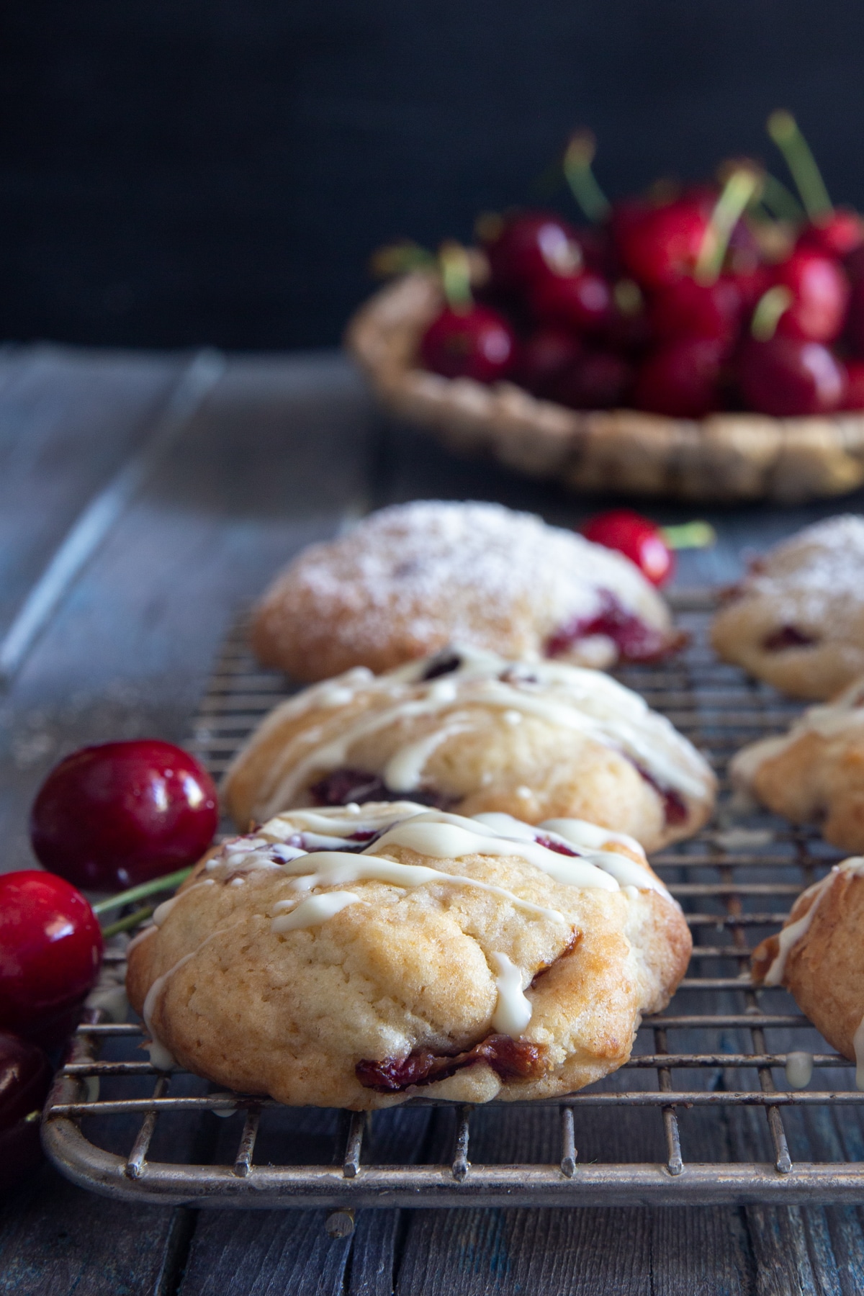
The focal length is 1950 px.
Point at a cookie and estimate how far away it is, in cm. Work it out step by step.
Location: (407, 959)
Opposite edges: (127, 975), (690, 944)
Apparent span = sqrt((690 - 127)^2 + (975 - 944)^2) = 564 px
Physical span ≈ 7.2 cm
Depth = focal length * physical span / apparent span = 1950 * 7.2 / 564 = 24.9 cm
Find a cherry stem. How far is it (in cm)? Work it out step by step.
Location: (724, 225)
Opposite edges: (700, 283), (747, 168)
Apparent span = sqrt((747 - 700)^2 + (283 - 168)^2) = 124 px
Physical span ≈ 3.1 cm
Depth = focal length * physical span / apparent span = 1950 * 3.1 / 124 = 48.8 cm
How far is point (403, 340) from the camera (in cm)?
49.4
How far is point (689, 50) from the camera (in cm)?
62.1
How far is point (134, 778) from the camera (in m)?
0.289
